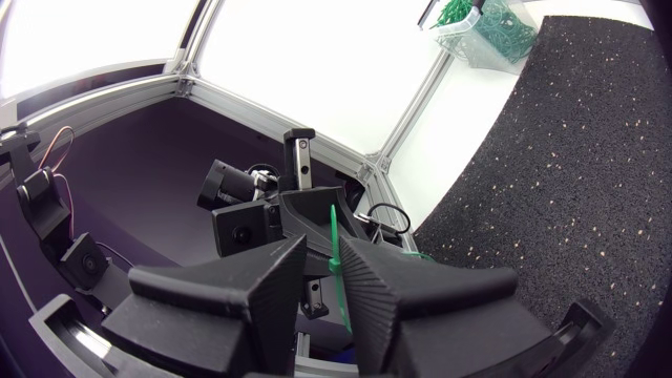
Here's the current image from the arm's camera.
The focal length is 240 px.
The camera depth at the spot at (453,261) is 34.0 cm.
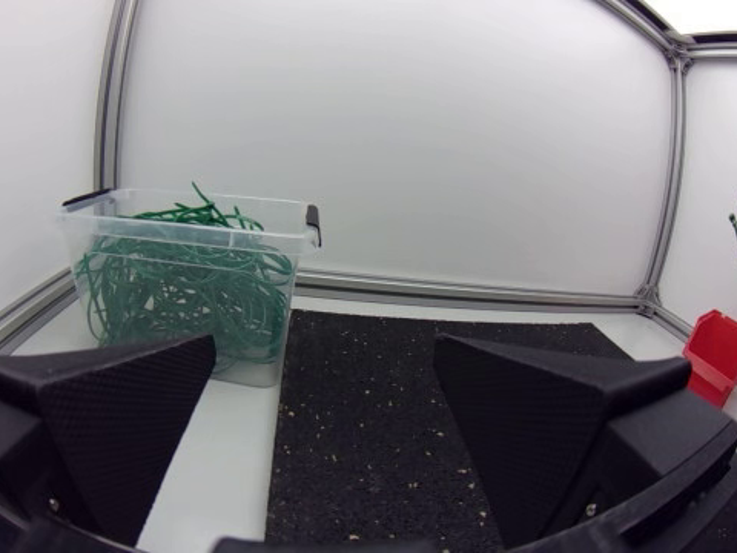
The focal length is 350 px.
The camera depth at the spot at (313,154) is 56.2 cm.
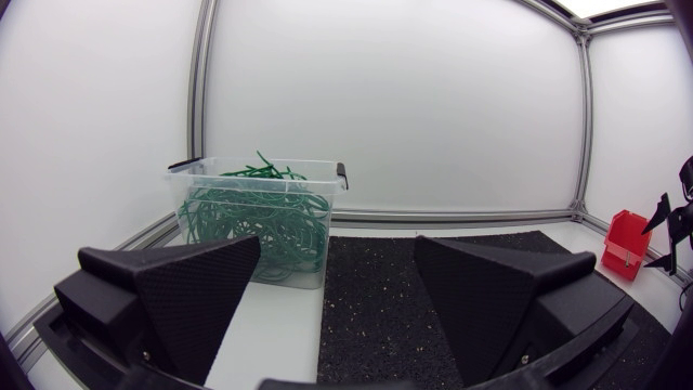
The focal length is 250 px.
The camera depth at the spot at (332,73) is 57.7 cm.
